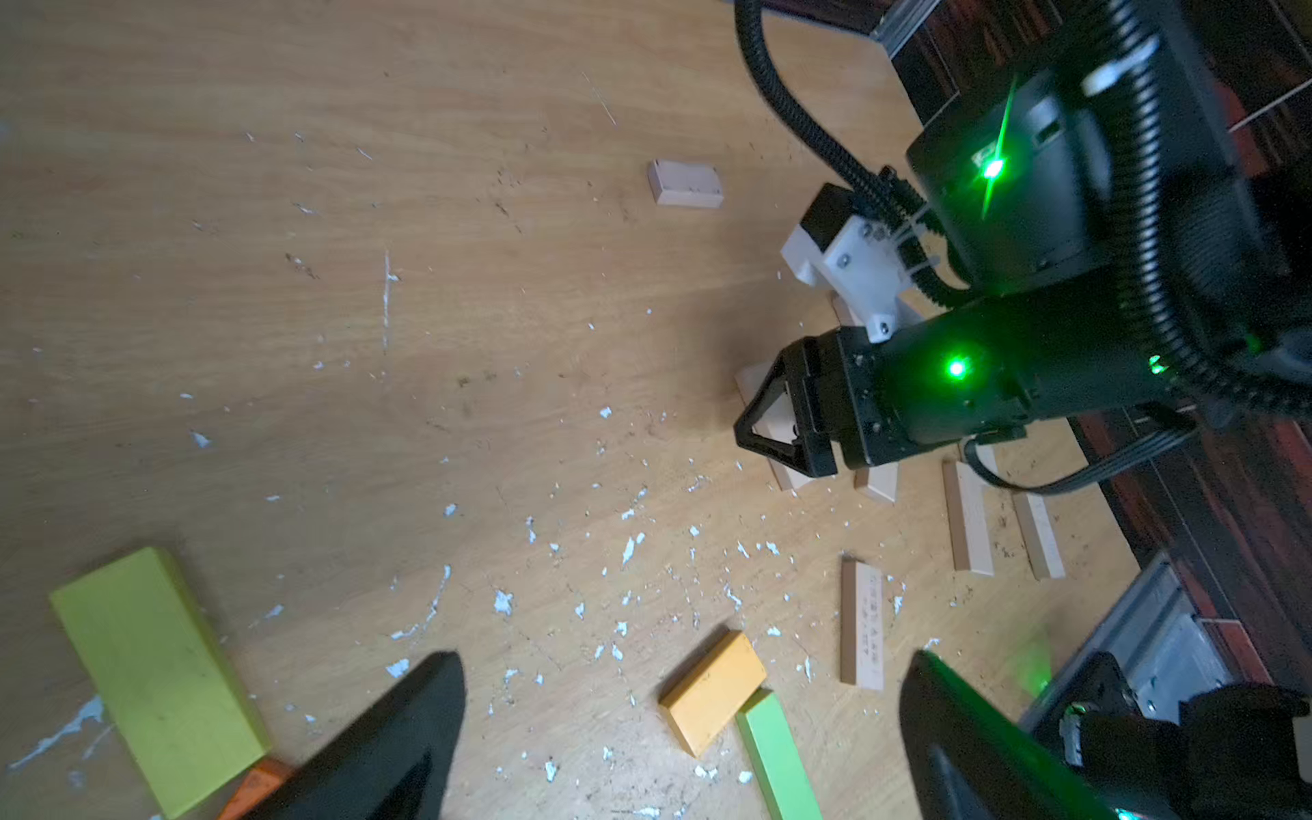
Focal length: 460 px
* **the yellow block at pixel x=699, y=707 width (real):** 1.3 in
* **the yellow block at pixel x=699, y=707 measured length:** 2.4 in
* **the yellow block at pixel x=699, y=707 depth:** 9.9 in
